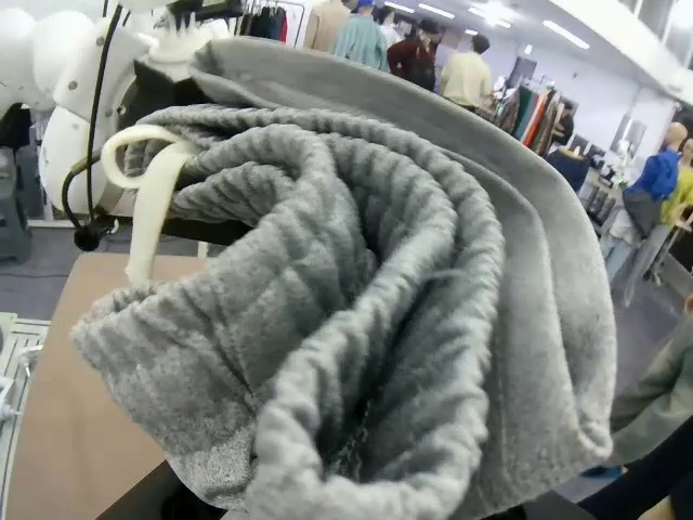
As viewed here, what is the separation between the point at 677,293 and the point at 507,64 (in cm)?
430.8

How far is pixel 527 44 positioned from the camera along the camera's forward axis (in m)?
5.158

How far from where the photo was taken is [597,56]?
4277 mm

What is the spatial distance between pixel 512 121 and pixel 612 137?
7.464 ft

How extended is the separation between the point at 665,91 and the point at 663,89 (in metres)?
0.121

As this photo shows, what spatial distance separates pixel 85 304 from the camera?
0.600 metres

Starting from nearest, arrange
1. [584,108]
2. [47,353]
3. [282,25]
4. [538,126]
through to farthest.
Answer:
[47,353] < [282,25] < [538,126] < [584,108]

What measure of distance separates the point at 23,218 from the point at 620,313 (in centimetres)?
450.9

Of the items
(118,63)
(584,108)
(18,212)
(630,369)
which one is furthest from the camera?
(584,108)

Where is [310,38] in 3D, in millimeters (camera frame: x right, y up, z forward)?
(-370, 2303, 3458)

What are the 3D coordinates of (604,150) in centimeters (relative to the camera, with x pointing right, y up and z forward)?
(401.3, 185.8, 502.2)

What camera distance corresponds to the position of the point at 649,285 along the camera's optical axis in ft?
11.449

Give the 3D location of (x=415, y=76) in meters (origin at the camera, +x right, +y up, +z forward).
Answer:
(0.631, 1.789, 3.321)

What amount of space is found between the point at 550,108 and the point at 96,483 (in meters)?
4.856

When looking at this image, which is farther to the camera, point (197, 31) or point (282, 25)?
point (282, 25)

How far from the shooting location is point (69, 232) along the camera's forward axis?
2.095m

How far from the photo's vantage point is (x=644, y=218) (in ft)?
7.624

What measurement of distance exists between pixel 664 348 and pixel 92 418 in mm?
1971

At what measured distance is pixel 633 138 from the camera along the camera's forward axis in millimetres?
4552

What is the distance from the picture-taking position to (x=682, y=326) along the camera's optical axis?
119.9 centimetres

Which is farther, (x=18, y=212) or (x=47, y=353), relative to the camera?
(x=18, y=212)

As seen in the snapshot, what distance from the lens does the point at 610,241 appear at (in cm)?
260.8

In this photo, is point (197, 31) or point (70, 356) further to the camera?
point (70, 356)
